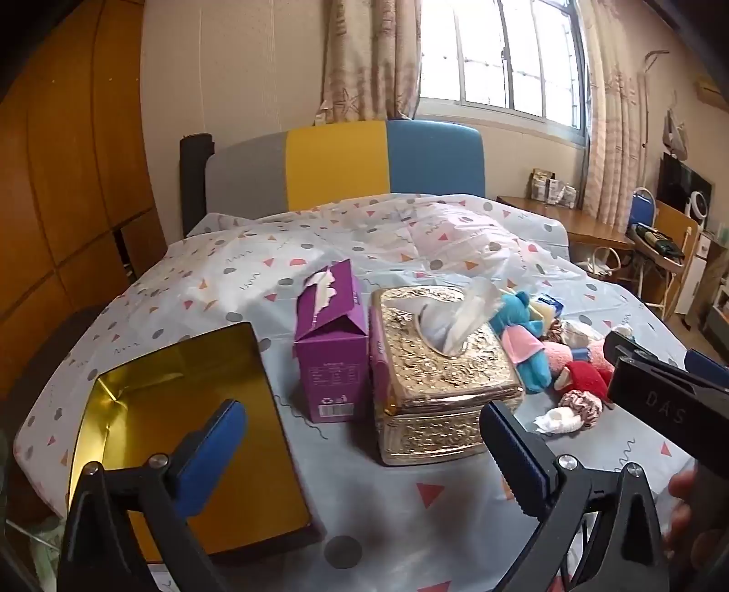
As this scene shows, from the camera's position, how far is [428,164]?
0.890 metres

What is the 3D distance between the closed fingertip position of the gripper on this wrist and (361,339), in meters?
0.094

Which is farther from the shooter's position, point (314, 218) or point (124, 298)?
point (314, 218)

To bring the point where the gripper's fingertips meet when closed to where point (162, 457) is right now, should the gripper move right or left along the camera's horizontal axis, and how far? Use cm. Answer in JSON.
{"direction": "left", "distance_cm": 6.1}

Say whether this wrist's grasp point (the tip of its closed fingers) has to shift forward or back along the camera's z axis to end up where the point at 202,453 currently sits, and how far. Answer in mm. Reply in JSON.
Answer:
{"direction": "back", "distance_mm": 58}

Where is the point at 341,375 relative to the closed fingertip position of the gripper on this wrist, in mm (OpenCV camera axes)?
(-17, 15, 113)

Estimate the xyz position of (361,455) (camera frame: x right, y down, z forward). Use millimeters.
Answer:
(-1, 135, 252)

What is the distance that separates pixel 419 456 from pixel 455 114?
1409 mm

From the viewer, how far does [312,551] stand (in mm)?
168

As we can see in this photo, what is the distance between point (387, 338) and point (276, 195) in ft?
3.023

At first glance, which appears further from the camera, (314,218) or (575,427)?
(314,218)

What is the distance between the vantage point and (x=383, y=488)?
220 mm

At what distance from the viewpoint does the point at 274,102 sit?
3.104 ft

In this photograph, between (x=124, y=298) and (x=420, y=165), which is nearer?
(x=124, y=298)

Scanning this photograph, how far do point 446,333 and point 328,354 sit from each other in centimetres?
10.0

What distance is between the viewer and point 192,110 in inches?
35.76

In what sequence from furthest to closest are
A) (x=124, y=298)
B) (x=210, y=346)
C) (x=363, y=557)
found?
(x=124, y=298) > (x=210, y=346) > (x=363, y=557)

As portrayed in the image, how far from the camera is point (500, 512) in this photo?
183 millimetres

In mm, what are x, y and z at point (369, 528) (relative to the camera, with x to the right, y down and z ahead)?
(6, 177, 187)

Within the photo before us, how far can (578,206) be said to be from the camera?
1.107 meters

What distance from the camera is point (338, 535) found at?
0.182 meters

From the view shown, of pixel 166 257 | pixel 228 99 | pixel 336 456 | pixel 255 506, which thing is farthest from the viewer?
pixel 228 99

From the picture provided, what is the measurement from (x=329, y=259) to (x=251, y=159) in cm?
66.6

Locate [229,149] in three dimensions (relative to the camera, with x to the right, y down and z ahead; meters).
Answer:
(-0.550, -0.702, 0.917)

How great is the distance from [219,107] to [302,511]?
152.3 cm

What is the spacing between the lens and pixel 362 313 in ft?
0.779

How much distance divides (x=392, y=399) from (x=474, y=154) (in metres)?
1.048
